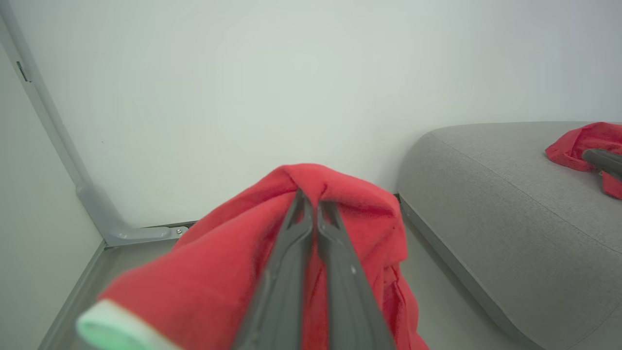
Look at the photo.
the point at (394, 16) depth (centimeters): 55
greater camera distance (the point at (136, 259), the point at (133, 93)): point at (136, 259)
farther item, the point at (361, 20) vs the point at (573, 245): point at (361, 20)
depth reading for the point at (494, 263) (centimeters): 48
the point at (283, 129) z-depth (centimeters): 64
